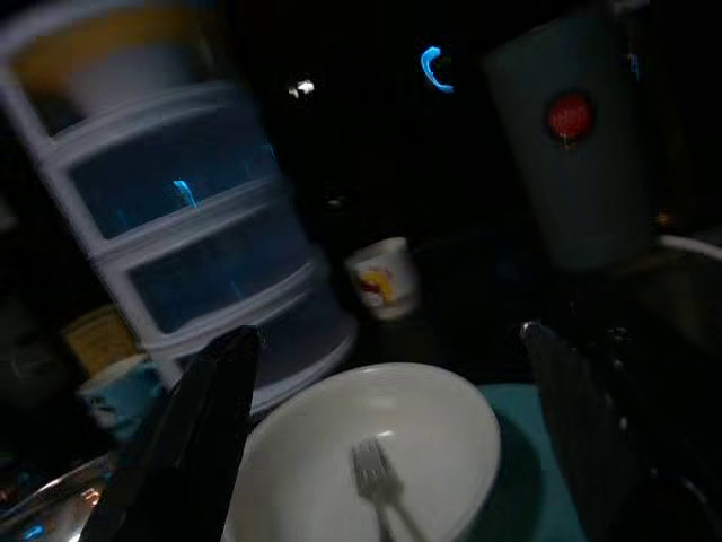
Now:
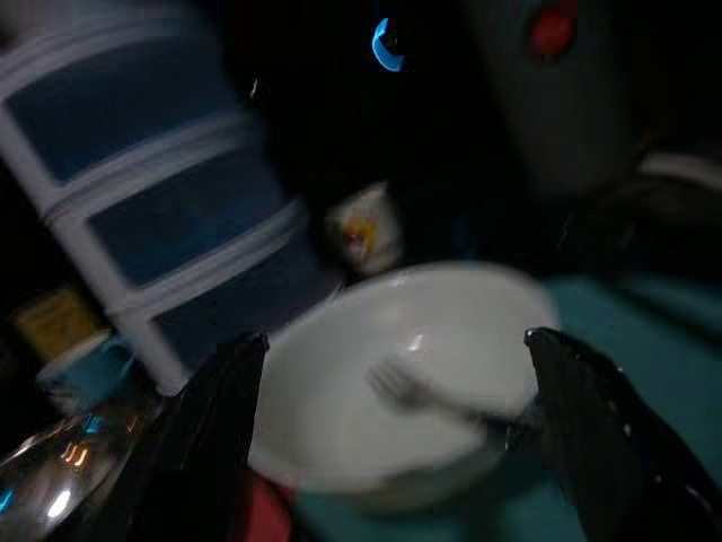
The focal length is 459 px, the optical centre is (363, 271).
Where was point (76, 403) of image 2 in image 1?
[112, 418]
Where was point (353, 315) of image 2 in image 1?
[340, 398]
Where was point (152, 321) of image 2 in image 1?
[178, 360]
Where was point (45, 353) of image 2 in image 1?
[90, 367]
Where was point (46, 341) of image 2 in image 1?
[91, 356]
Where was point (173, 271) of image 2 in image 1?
[199, 317]
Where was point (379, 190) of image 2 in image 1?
[399, 243]
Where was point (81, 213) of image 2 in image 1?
[123, 265]
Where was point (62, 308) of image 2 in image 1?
[107, 329]
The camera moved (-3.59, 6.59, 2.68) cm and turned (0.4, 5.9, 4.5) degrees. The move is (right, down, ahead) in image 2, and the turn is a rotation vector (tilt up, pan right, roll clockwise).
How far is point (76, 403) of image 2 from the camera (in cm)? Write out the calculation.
In image 1: (112, 418)
Lens distortion: small
Corrected for the turn = (112, 418) rotated by (-0.4, -5.9, -4.5) degrees = (60, 454)
Shift in y = 454 − 403 = 51 px
Pixels from centre = 454 − 271 = 183 px
Depth = (focal length × move down − pixels from centre × move ahead) / shift = (459 × 6.59 − 183 × 2.68) / 51 = (3024.81 − 490.44) / 51 = 2534.37 / 51 = 49.7 cm
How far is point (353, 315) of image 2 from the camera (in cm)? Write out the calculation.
In image 1: (340, 398)
Lens distortion: small
Corrected for the turn = (340, 398) rotated by (-0.4, -5.9, -4.5) degrees = (302, 406)
Shift in y = 406 − 315 = 91 px
Pixels from centre = 406 − 271 = 135 px
Depth = (focal length × move down − pixels from centre × move ahead) / shift = (459 × 6.59 − 135 × 2.68) / 91 = (3024.81 − 361.8) / 91 = 2663.01 / 91 = 29.3 cm
